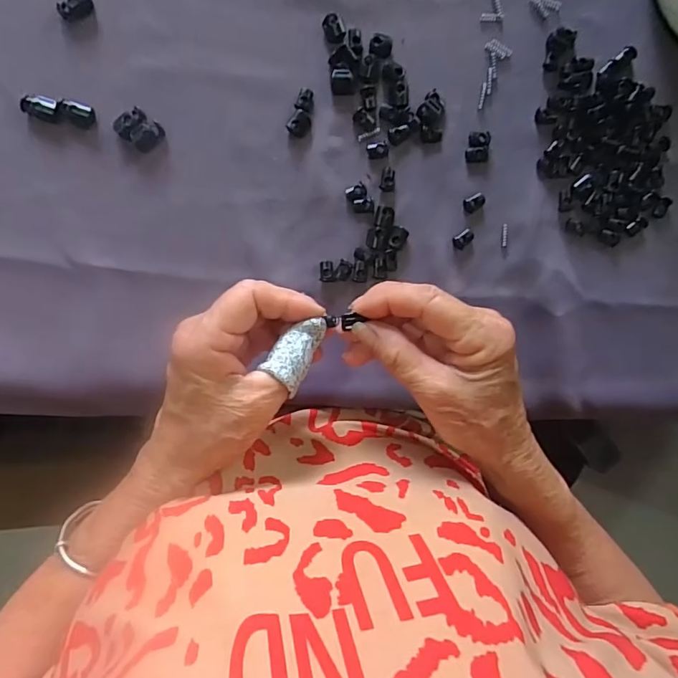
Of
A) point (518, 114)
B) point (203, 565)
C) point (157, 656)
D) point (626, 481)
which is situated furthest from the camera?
point (626, 481)

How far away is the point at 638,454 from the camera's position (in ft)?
3.046

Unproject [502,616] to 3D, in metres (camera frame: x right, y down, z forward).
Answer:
(0.063, 0.108, 0.183)

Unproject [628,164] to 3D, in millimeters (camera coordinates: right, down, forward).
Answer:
(201, -121, 327)

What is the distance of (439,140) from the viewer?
0.319 meters

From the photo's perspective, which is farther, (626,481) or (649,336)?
(626,481)

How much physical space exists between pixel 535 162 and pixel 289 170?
168 millimetres

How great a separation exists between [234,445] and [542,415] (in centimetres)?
23.1

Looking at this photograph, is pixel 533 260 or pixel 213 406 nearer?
pixel 213 406

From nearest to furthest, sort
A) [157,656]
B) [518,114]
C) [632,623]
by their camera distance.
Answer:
[157,656] → [632,623] → [518,114]

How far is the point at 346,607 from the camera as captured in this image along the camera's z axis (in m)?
0.192

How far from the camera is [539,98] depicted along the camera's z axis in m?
0.321

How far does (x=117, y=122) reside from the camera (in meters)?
0.298

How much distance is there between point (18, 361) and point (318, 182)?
0.760 ft

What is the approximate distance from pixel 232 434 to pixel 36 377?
0.166 metres

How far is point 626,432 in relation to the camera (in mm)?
942

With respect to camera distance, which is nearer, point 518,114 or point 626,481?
point 518,114

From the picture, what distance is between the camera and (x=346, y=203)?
0.318m

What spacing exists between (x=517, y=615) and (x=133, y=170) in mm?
320

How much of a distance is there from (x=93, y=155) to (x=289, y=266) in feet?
0.466

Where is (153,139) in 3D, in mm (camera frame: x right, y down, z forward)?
(-119, -128, 302)

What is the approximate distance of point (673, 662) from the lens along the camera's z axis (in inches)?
9.32

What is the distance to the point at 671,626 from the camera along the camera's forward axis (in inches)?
10.46
